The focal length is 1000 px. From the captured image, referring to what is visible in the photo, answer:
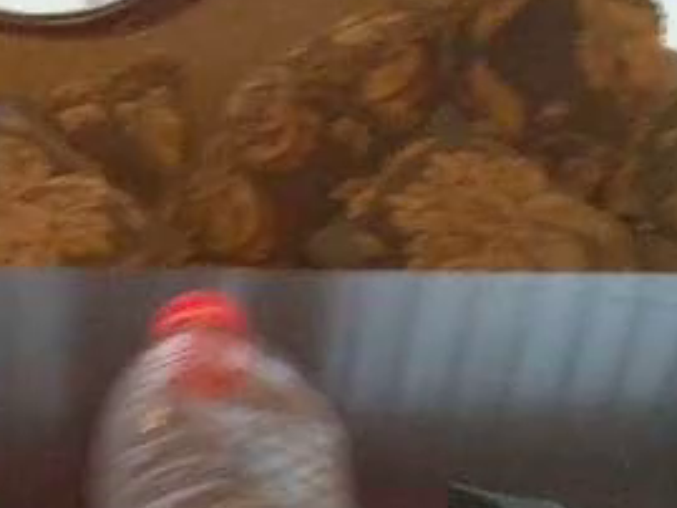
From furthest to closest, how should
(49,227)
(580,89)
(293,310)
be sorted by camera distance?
(580,89) > (49,227) > (293,310)

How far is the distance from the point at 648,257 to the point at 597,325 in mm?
1049

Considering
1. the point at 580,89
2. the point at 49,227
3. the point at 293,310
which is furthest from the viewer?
the point at 580,89

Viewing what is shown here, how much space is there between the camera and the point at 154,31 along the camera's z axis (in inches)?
62.69

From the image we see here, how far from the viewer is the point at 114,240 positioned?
1228 millimetres

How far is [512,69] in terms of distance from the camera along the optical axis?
1526mm

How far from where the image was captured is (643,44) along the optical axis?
1.584 m

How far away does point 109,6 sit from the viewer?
160.6cm

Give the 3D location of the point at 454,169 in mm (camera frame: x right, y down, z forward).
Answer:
(155, -117, 1425)

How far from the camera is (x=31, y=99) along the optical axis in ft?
4.641

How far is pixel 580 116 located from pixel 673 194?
17.5 centimetres

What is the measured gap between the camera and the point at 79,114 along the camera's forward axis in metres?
1.409

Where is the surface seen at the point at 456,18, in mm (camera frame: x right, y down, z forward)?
(167, -345, 1504)

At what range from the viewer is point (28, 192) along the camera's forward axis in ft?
4.055

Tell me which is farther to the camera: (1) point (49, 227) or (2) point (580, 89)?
(2) point (580, 89)

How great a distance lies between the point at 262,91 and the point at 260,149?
0.087 meters

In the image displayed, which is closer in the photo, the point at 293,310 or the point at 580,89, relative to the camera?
the point at 293,310

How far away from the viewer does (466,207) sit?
1.384m

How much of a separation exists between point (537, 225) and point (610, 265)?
10.9cm

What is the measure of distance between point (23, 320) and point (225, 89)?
3.724ft

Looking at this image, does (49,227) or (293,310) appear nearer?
(293,310)

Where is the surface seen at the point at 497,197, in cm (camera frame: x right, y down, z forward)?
(20.9, -7.7, 140.3)

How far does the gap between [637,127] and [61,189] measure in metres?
0.874
